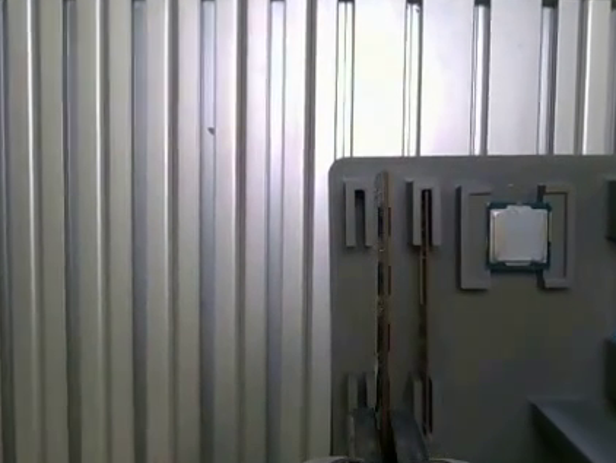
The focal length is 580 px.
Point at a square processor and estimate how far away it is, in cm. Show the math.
Pixel: (518, 227)
Endpoints: (518, 203), (518, 270)
Span in the image = 270 − 203 = 67 px
Actual span ≈ 3.7 cm
Distance = focal length × actual span / span in the image = 580 × 3.7 / 67 = 32.0 cm
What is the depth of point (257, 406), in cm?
34.0
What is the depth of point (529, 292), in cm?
33.1
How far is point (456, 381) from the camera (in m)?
0.335
